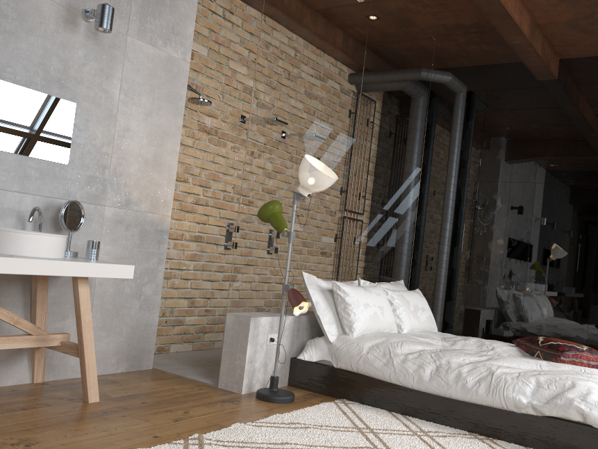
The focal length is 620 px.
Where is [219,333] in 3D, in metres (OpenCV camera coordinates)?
(-0.72, 1.00, 5.63)

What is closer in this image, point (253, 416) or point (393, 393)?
point (253, 416)

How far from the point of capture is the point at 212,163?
5.42m

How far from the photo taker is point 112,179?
4049 mm

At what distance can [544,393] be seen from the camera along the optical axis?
342 cm

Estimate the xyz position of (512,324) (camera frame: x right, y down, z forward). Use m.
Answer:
(2.33, 1.08, 6.63)

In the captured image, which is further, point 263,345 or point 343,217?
point 343,217

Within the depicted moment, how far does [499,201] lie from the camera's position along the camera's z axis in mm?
6854

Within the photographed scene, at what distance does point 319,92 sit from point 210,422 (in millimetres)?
2674

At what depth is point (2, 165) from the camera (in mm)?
3447

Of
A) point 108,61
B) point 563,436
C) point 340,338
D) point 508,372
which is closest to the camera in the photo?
point 563,436

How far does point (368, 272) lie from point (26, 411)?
329 cm

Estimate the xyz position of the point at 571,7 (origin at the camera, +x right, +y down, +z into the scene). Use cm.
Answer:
(241, -191, 539)

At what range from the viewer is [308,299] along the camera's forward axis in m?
4.87

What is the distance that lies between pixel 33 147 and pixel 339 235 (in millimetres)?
2525

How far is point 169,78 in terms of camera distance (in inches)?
173

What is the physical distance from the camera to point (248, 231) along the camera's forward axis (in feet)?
13.9

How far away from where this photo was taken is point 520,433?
3432mm

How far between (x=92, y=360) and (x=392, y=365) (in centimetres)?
181

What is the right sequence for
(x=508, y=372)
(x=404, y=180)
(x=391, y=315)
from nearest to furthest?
(x=508, y=372), (x=391, y=315), (x=404, y=180)

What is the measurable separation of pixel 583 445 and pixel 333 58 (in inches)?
129

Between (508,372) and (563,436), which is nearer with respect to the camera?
(563,436)

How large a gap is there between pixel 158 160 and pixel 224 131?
4.15 ft
